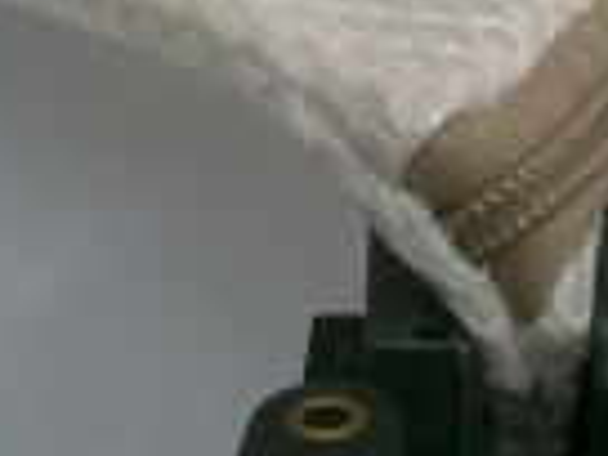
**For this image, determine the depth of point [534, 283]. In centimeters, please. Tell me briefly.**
Measured from the camera, point [534, 283] is 8.1 centimeters away.

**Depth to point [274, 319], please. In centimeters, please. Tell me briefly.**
Point [274, 319] sits 14.1 centimeters from the camera.

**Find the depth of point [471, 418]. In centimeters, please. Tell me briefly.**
From the lens, point [471, 418] is about 7.7 centimeters away.

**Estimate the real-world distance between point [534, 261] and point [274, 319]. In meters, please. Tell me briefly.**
In the real scene, point [534, 261] and point [274, 319] are separated by 0.065 meters, point to point.

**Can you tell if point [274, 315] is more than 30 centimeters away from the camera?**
No.

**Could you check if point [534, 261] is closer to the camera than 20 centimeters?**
Yes.

